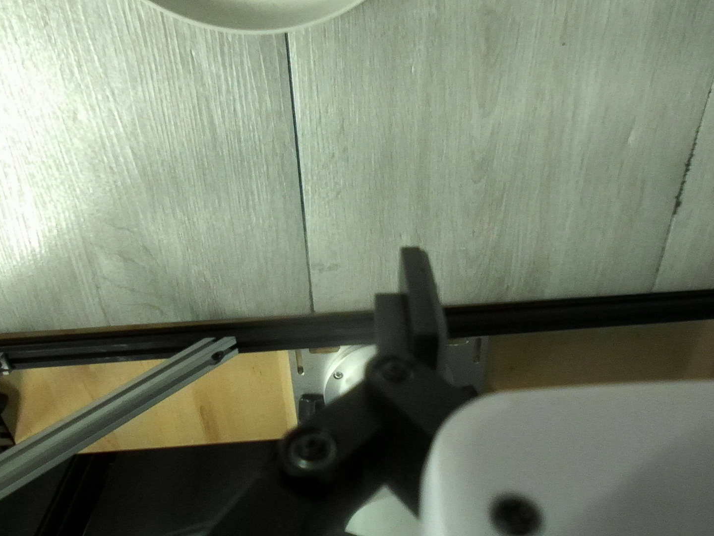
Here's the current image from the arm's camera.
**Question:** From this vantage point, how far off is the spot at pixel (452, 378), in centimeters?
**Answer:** It's 52.6cm away.

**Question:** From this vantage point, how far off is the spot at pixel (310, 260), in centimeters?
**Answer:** It's 45.1cm away.

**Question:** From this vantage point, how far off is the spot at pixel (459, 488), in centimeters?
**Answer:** It's 7.2cm away.

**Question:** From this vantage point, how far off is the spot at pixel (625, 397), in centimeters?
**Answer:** It's 8.1cm away.

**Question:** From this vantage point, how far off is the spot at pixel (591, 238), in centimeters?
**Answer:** It's 45.2cm away.

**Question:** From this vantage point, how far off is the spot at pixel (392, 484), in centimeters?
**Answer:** It's 11.3cm away.

